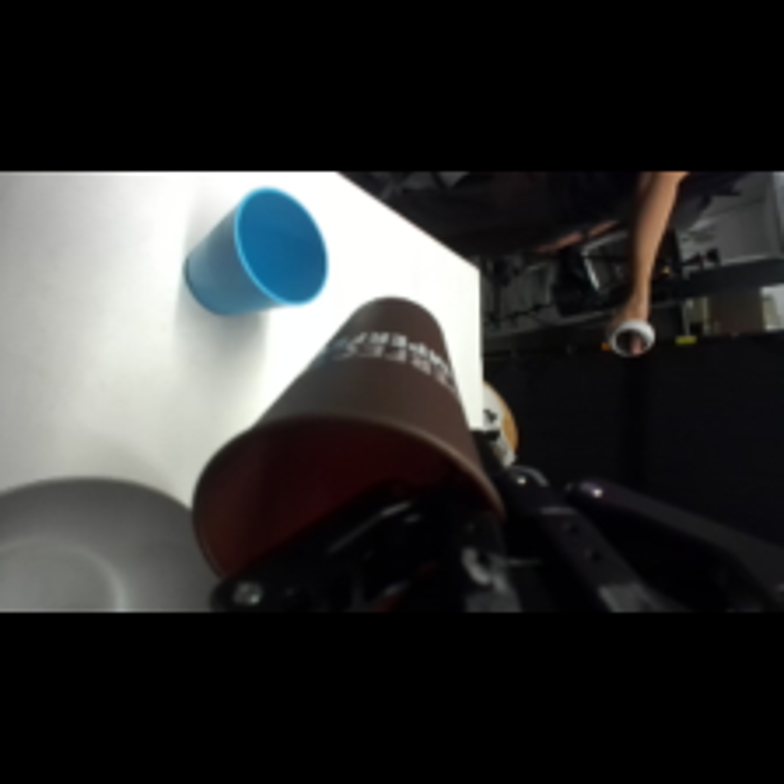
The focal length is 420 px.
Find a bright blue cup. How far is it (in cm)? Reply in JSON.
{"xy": [271, 250], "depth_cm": 34.1}
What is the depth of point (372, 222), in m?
0.50
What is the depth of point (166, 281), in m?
0.31
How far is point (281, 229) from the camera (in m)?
0.32
